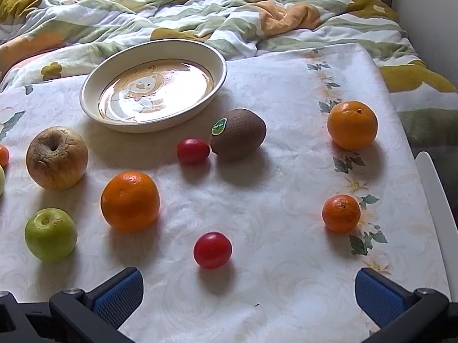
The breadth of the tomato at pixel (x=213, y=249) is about 3.2 cm.
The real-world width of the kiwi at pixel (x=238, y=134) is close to 5.9 cm.
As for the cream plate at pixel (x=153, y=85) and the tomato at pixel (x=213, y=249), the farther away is the cream plate.
